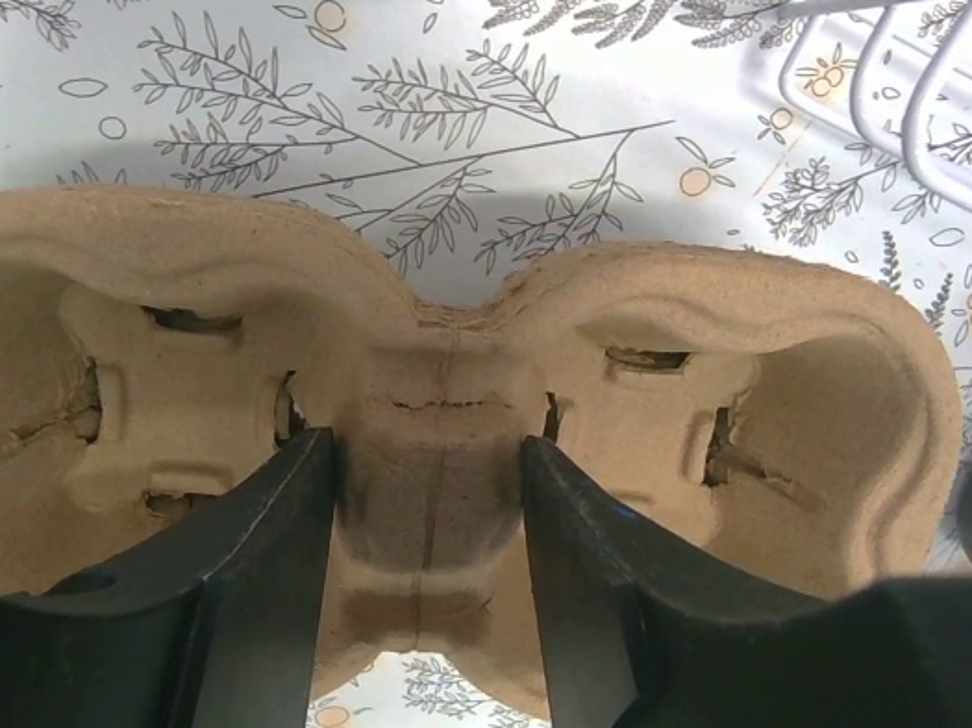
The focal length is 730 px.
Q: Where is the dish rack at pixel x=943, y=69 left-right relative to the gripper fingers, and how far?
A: Right: 3.3 inches
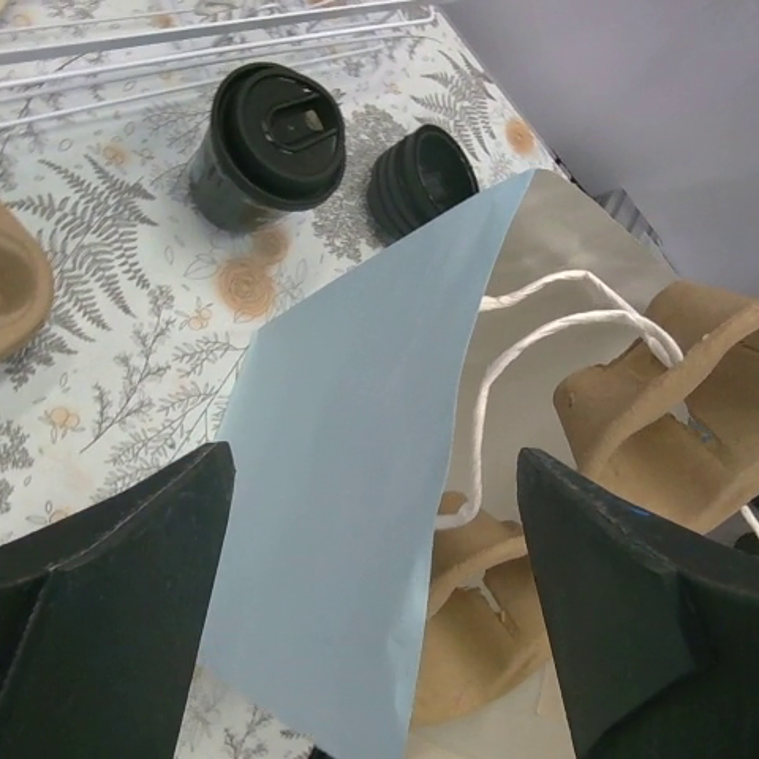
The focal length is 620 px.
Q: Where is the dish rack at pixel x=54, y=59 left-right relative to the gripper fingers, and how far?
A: Left: 8.4 inches
